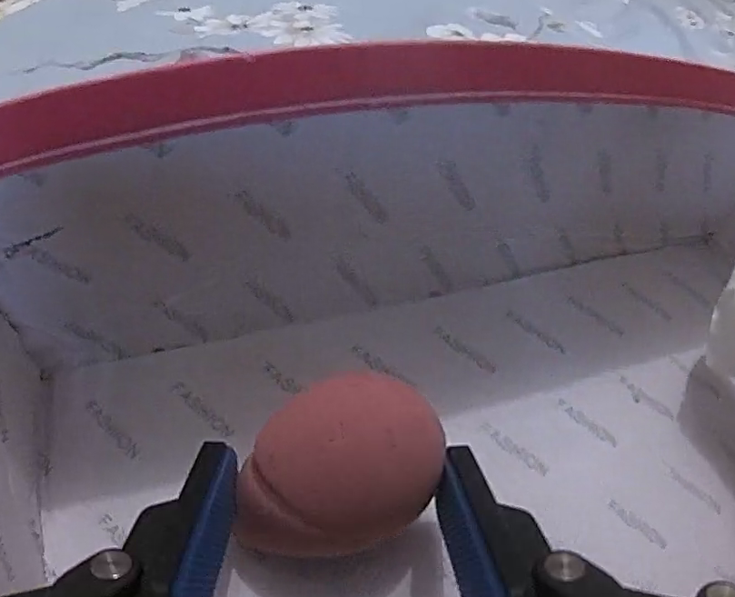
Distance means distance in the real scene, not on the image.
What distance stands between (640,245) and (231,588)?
190mm

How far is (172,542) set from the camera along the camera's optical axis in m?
0.076

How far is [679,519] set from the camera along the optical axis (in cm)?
13.9

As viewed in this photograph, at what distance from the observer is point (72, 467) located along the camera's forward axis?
0.131 m

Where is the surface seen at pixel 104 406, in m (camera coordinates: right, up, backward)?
(-0.075, -0.031, -0.144)

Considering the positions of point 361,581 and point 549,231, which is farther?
point 549,231

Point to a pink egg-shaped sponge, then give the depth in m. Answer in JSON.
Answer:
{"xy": [354, 459], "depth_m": 0.103}

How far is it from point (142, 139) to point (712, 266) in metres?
0.226

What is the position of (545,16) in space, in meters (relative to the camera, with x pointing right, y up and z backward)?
(0.159, 0.246, -0.427)

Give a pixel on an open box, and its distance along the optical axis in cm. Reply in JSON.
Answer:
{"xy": [535, 351], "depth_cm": 17.2}

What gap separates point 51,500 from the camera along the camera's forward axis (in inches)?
4.89

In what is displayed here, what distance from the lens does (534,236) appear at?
179 millimetres

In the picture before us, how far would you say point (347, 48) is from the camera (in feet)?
0.338

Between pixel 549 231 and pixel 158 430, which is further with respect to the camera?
pixel 549 231

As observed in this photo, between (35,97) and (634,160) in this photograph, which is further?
(634,160)

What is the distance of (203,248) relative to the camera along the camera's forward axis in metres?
0.134

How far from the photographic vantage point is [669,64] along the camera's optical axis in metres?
0.129

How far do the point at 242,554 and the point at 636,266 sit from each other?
0.176 m

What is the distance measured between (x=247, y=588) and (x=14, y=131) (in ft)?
0.372
